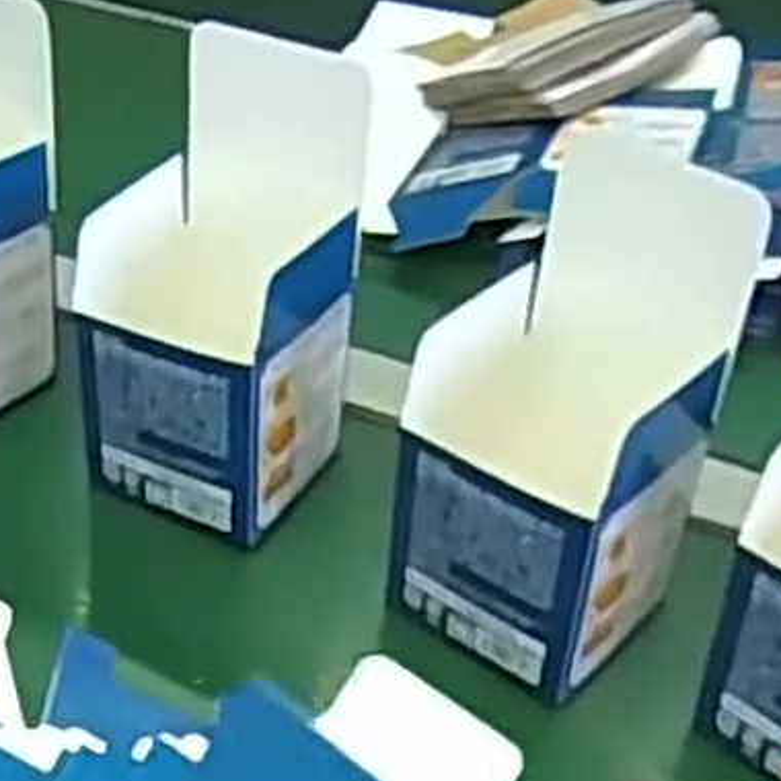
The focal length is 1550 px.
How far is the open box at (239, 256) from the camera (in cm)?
62.8
